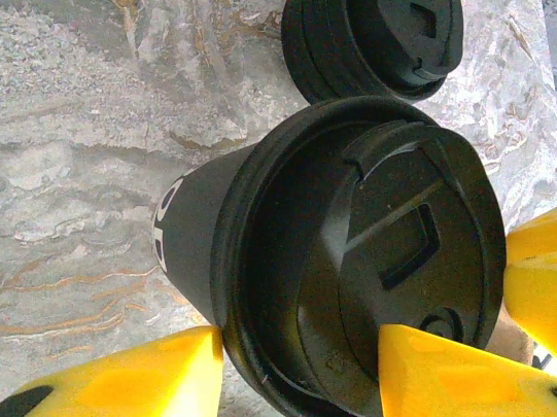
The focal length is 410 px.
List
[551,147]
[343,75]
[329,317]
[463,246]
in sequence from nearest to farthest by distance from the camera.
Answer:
[329,317] → [463,246] → [343,75] → [551,147]

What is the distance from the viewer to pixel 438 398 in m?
0.06

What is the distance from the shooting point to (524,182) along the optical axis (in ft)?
1.20

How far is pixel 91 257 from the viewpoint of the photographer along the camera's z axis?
173mm

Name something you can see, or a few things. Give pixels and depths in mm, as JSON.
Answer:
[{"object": "black lidded cup", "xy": [370, 248], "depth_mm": 92}]

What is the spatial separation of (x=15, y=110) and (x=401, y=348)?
16.0cm

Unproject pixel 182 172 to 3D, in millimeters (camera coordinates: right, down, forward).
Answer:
(-45, -17, 191)

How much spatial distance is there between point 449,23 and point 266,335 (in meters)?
0.19

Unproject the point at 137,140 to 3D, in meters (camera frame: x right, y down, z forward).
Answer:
(-0.063, -0.030, 0.180)

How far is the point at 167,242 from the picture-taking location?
14.4cm

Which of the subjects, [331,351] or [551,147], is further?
[551,147]

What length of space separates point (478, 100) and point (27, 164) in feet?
1.03

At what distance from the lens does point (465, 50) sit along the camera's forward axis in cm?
30.9

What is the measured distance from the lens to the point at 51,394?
0.06 meters

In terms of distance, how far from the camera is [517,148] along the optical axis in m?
0.36

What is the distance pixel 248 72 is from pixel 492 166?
238 mm

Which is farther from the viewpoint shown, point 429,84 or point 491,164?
point 491,164

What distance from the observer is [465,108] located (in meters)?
0.31
